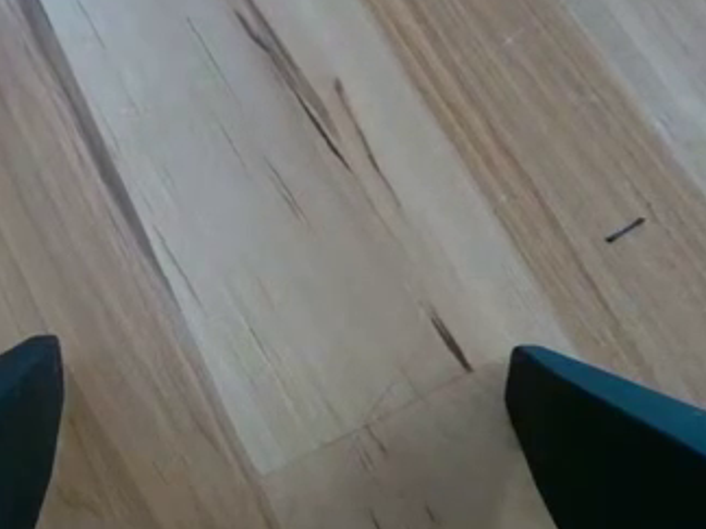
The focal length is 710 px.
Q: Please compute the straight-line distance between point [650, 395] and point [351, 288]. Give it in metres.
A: Close to 0.048 m.
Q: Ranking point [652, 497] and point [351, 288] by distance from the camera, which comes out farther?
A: Point [351, 288] lies farther out.
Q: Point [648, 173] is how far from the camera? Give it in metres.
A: 0.133 m.
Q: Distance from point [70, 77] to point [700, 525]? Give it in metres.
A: Estimated: 0.121 m.
